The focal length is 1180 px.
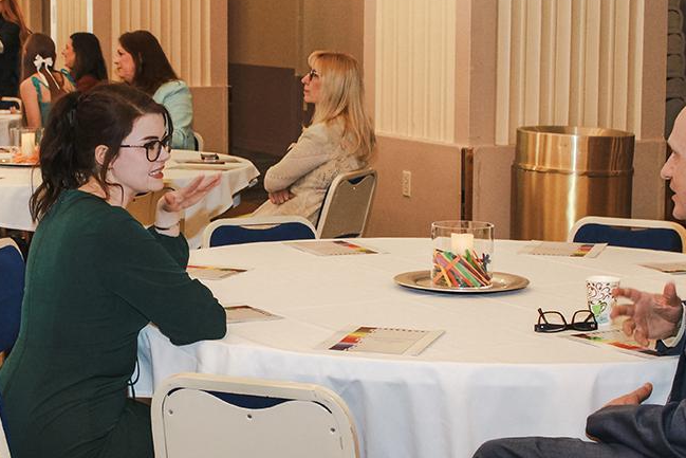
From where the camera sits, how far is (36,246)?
2376mm

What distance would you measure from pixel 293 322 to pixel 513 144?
309cm

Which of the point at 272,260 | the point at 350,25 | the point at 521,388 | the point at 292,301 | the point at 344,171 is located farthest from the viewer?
the point at 350,25

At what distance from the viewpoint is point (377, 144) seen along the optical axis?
611 cm

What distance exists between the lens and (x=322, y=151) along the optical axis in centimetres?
484

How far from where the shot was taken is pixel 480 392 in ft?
7.21

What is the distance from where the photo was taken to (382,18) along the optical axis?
601 cm

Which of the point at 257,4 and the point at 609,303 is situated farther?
the point at 257,4

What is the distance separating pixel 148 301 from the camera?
2.32m

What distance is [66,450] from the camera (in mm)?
2294

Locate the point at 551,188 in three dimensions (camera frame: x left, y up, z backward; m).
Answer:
(-0.88, 0.17, -5.02)

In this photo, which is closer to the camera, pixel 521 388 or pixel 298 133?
pixel 521 388

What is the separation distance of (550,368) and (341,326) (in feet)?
1.63

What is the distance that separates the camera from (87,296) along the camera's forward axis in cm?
230

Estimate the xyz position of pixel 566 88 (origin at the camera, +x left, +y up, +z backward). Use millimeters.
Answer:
(-1034, 651, -5523)

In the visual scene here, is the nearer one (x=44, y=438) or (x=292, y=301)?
(x=44, y=438)

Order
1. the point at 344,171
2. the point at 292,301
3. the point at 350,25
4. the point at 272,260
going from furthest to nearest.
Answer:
the point at 350,25 > the point at 344,171 > the point at 272,260 > the point at 292,301

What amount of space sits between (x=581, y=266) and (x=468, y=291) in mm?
541

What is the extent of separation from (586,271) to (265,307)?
93 centimetres

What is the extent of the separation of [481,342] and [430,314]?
0.88 feet

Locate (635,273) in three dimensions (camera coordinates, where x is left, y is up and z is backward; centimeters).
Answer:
(-75, -11, -304)

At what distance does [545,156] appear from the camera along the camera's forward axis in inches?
198

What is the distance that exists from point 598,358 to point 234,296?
36.1 inches
